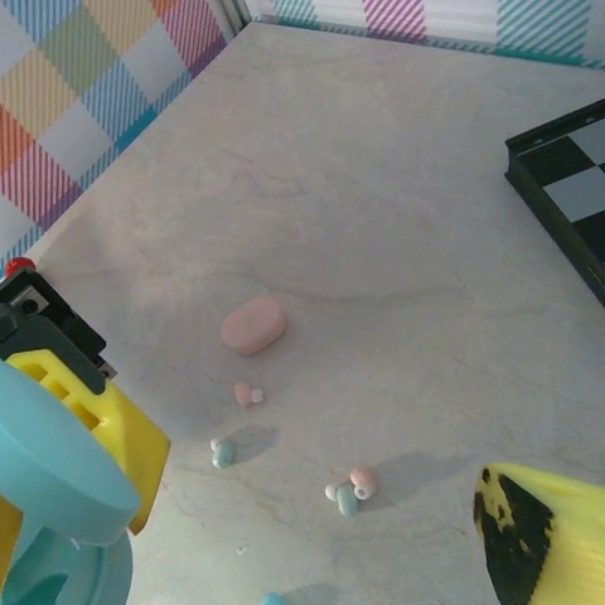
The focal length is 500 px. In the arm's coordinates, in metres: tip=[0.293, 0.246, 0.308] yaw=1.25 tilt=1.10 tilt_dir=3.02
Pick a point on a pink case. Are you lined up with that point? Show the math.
Pink case: at (253, 325)
Where the gripper would land if lowered straight down: (411, 597)
Gap right in the picture ≈ -0.095 m
Gap up in the picture ≈ 0.214 m
Picture right, in the arm's axes = (cos(yaw), sin(yaw)) = (cos(1.25), sin(1.25)) = (0.315, 0.949)
Picture up, in the arm's axes = (-sin(yaw), cos(yaw)) = (-0.949, 0.315)
Move = gap right · picture right + gap up · picture up = -0.095 · (0.315, 0.949) + 0.214 · (-0.949, 0.315) = (-0.233, -0.023) m
Goal = tip + move = (0.293, 0.246) + (-0.233, -0.023) = (0.060, 0.223) m
Length of the move = √((-0.233)² + (-0.023)²) = 0.234 m
Lined up (within 0.02 m)? 0.234 ≥ 0.02, so no
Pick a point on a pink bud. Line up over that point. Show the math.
Pink bud: at (361, 479)
Where the gripper would land if lowered straight down: (411, 597)
Gap right in the picture ≈ -0.020 m
Gap up in the picture ≈ 0.073 m
Picture right, in the arm's axes = (cos(yaw), sin(yaw)) = (cos(1.25), sin(1.25)) = (0.315, 0.949)
Picture up, in the arm's axes = (-sin(yaw), cos(yaw)) = (-0.949, 0.315)
Move = gap right · picture right + gap up · picture up = -0.020 · (0.315, 0.949) + 0.073 · (-0.949, 0.315) = (-0.076, 0.004) m
Goal = tip + move = (0.293, 0.246) + (-0.076, 0.004) = (0.217, 0.250) m
Length of the move = √((-0.076)² + 0.004²) = 0.076 m
Already lined up (within 0.02 m)? 0.076 ≥ 0.02, so no
